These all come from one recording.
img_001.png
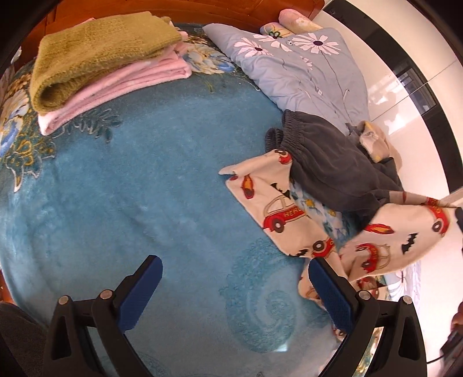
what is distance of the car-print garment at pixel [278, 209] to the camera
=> 27.3 centimeters
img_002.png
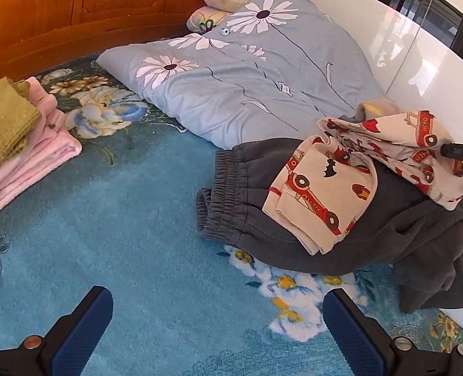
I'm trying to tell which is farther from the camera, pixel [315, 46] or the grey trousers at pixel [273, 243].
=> pixel [315, 46]
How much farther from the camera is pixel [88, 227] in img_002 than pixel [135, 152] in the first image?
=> 7.6 centimeters
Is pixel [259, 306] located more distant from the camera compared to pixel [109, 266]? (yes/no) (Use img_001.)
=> yes
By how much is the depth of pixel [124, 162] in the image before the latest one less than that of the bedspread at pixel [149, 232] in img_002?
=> 10.9 centimeters
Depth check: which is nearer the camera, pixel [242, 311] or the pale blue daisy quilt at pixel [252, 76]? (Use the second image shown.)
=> pixel [242, 311]
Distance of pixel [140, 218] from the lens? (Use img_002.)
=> 31.6 centimeters
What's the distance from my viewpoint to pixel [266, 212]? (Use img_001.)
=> 26.5 centimeters
